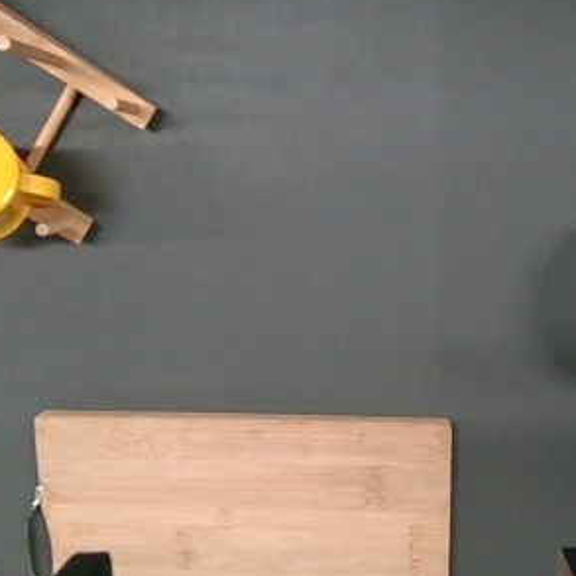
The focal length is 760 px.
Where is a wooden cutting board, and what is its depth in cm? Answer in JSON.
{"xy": [278, 543], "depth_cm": 61.3}
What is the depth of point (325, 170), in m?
0.57
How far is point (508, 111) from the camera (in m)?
0.56
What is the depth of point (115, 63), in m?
0.56
